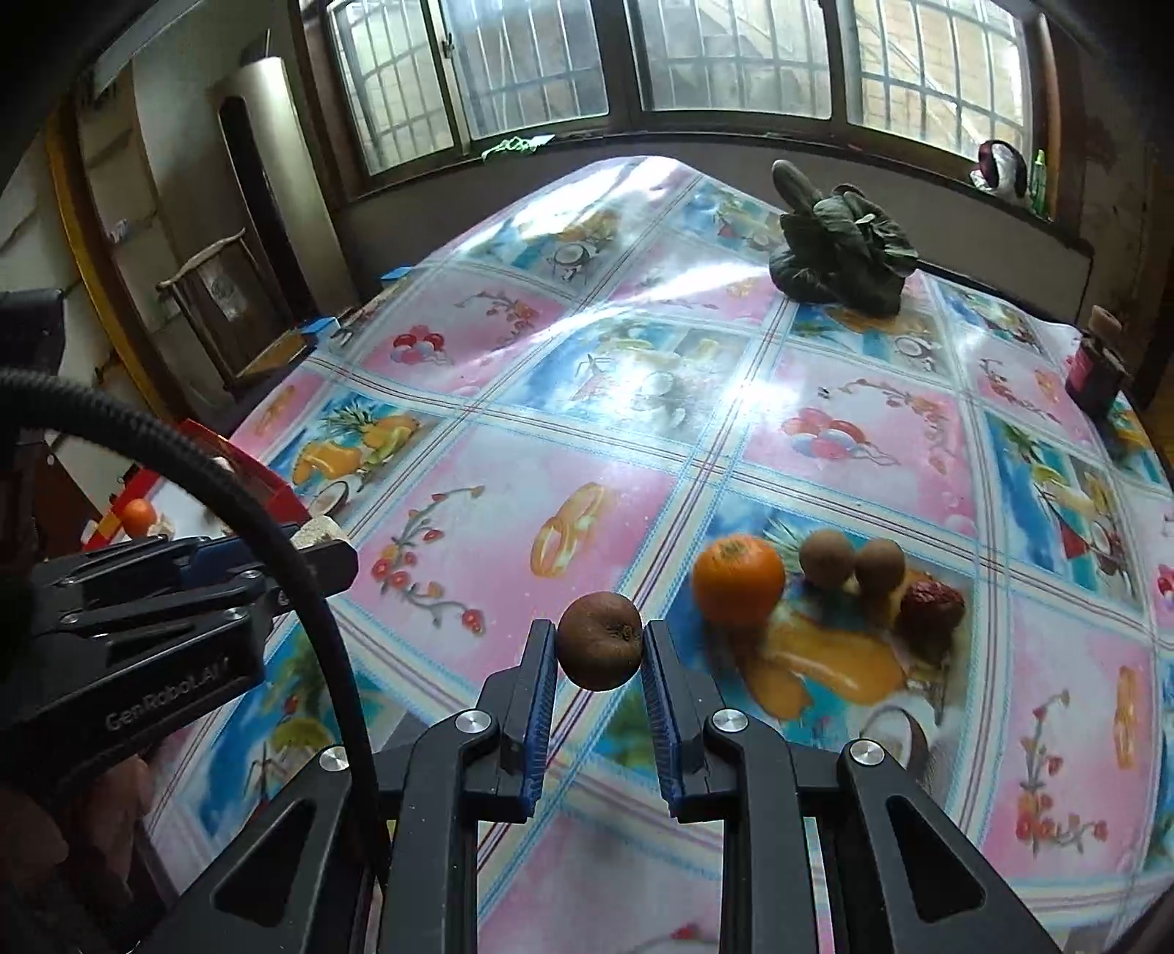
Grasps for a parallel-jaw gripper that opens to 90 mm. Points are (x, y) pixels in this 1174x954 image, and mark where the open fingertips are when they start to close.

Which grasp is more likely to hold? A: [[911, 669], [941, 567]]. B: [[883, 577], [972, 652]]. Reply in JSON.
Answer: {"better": "A", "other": "blocked"}

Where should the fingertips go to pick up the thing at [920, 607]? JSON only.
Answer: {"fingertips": [[915, 652], [936, 578]]}

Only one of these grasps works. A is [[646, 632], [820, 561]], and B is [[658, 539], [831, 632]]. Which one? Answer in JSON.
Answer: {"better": "B", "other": "blocked"}

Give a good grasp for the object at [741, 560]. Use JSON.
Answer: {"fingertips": [[662, 578], [806, 613]]}

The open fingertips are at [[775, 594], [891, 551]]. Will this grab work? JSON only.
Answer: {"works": false, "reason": "blocked"}

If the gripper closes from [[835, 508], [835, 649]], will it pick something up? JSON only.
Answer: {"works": true}

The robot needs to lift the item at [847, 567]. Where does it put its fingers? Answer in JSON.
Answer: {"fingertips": [[844, 619], [847, 531]]}

